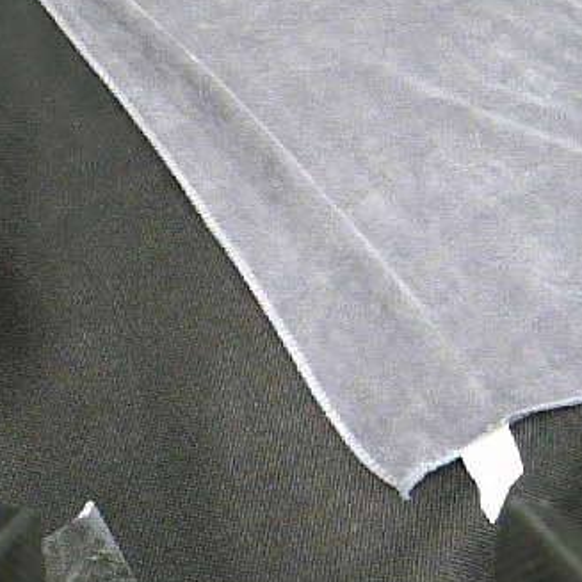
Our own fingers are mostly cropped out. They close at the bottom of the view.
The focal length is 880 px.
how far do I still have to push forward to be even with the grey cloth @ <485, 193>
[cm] 35.6
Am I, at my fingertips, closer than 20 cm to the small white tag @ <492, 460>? no
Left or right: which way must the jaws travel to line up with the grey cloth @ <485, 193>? right
